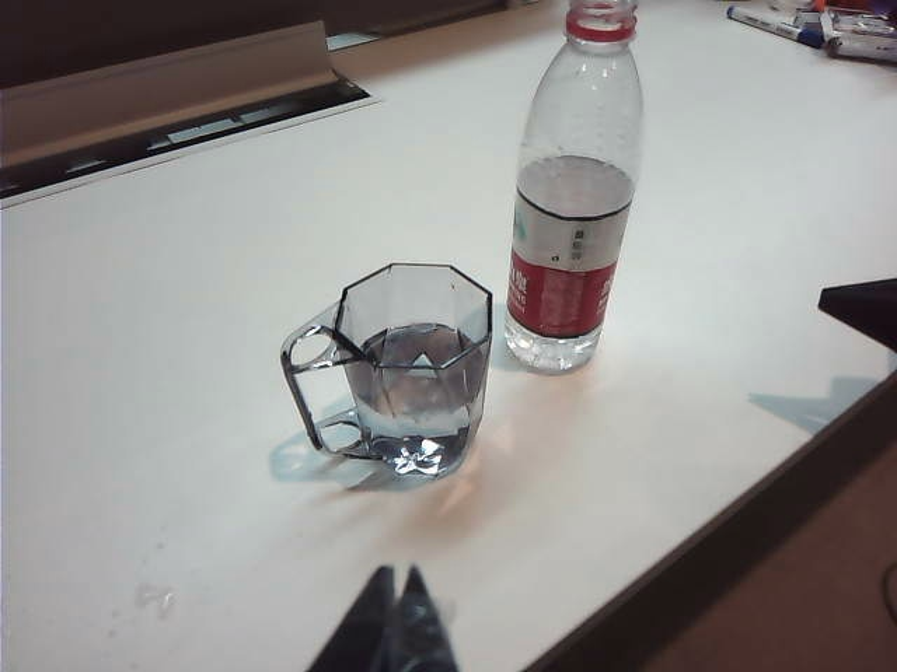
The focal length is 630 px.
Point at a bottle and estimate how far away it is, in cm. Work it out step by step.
Pixel: (580, 150)
Endpoints: (517, 179), (634, 190)
Apparent span = sqrt((634 - 517)^2 + (190 - 179)^2) = 118 px
True span: about 6.3 cm
Depth = focal length * true span / apparent span = 630 * 6.3 / 118 = 33.6 cm
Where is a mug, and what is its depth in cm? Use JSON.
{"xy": [409, 329], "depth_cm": 35.5}
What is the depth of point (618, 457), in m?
0.377
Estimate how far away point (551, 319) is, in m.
0.397
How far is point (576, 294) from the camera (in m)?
0.378
